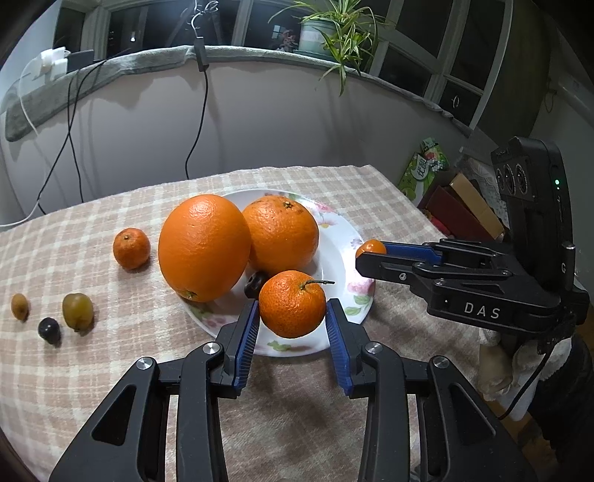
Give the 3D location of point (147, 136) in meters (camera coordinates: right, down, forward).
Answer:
(-0.275, -0.208, 0.330)

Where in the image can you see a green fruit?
(77, 309)

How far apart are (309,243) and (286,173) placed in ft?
0.65

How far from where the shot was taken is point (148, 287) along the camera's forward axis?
17.3 cm

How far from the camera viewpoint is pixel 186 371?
6.2 centimetres

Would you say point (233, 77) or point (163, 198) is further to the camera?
point (233, 77)

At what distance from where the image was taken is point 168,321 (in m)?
0.16

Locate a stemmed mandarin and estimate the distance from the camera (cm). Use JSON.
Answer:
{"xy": [291, 304], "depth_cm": 10.5}

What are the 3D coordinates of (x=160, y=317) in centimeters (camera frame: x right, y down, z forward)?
(-10.9, 5.9, 15.9)

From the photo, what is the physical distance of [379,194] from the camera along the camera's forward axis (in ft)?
1.20

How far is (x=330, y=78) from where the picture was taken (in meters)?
0.39

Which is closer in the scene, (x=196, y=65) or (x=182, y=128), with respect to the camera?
(x=196, y=65)

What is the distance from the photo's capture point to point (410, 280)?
129 millimetres

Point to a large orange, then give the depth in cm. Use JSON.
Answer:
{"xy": [204, 246], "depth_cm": 12.2}

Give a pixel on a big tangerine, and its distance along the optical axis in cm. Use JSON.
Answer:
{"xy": [282, 235], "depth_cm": 16.9}

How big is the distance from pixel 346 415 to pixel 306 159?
0.54 metres

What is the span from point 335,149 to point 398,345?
1.676ft

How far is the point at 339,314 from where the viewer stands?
10.2cm

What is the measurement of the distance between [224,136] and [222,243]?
0.37 metres

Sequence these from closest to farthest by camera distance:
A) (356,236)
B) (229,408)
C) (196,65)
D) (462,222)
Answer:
(229,408)
(356,236)
(196,65)
(462,222)

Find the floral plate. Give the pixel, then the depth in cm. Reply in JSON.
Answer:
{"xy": [345, 256], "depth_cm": 21.7}

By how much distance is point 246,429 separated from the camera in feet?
0.37
